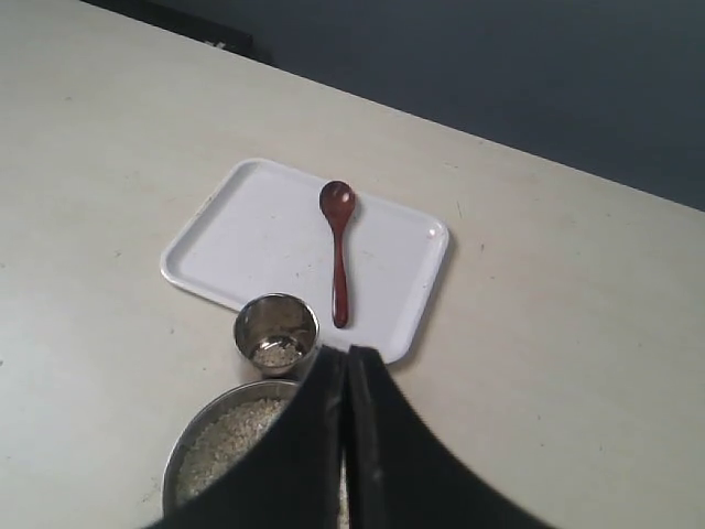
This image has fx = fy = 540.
Q: does pixel (177, 464) sit closer to the lens than pixel (263, 299) does
A: yes
Q: distance camera pixel (654, 493)
Reply in plain English.
A: Looks like 44.0 centimeters.
Q: How far from pixel (654, 493) is pixel (47, 267)? Reply in plain English.
A: roughly 58.1 centimeters
Q: I want to know how far pixel (419, 457) is from the camera. Reply in plain English.
A: 7.5 centimeters or so.
Q: In this picture, how far from the camera is pixel (690, 233)? Reply in plain English.
A: 62.9 centimeters, roughly.
Q: Find the distance between pixel (47, 267) and the camera. Reply in plain English.
A: Close to 54.2 centimeters.
Q: Quick one: depth of pixel (138, 189)? Reply in plain English.
A: I'd say 61.7 centimeters.
